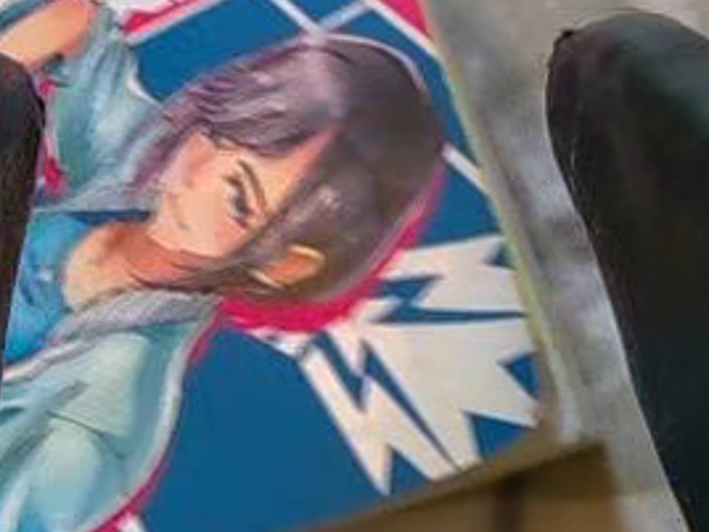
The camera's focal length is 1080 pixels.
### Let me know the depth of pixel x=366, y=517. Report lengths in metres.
0.142 m

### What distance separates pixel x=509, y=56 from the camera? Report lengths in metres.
0.162 m

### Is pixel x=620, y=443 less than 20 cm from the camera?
yes

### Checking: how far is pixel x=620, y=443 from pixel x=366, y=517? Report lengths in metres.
0.034 m

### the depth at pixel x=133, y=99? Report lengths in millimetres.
181 mm

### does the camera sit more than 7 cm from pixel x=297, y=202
yes

